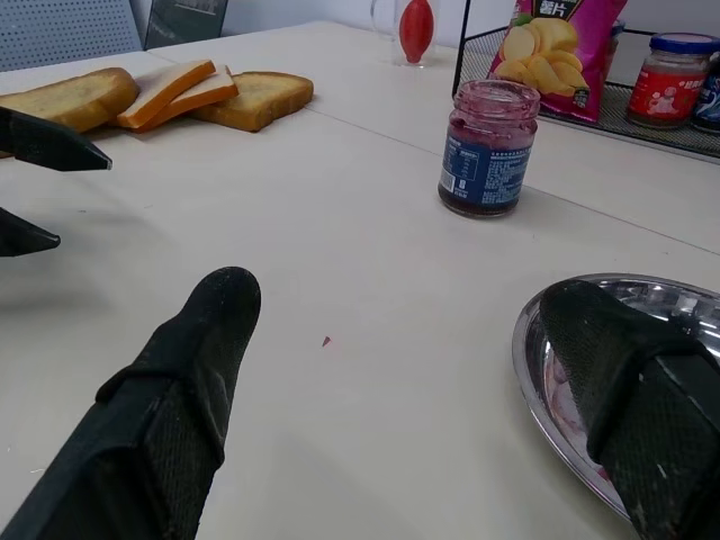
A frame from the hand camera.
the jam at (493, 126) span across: 5.5 centimetres.
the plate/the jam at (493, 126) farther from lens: The jam.
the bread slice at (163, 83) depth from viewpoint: 42.4 centimetres.
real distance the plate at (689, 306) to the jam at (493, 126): 14.4 centimetres.
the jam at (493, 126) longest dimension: 9.0 centimetres.
